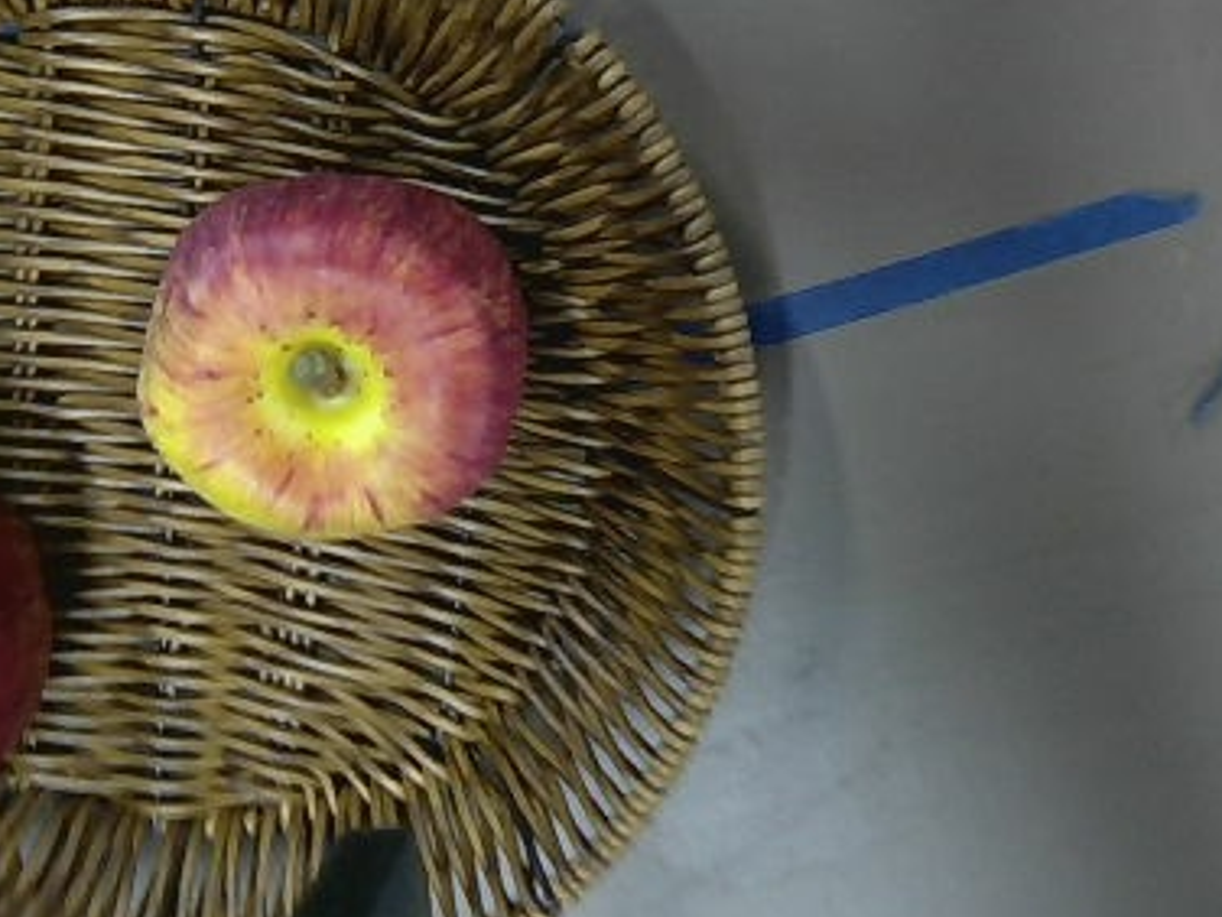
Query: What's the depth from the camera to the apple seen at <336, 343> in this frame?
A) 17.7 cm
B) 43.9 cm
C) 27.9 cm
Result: C
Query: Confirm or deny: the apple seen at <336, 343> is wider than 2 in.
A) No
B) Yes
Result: B
